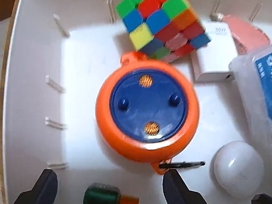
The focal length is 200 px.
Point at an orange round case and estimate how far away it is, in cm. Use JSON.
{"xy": [147, 112], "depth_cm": 12.9}
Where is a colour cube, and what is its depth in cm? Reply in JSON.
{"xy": [161, 18], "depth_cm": 12.6}
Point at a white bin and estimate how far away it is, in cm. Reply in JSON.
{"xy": [30, 41], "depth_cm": 13.9}
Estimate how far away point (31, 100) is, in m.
0.139
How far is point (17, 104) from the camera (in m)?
0.121
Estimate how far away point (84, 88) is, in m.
0.193
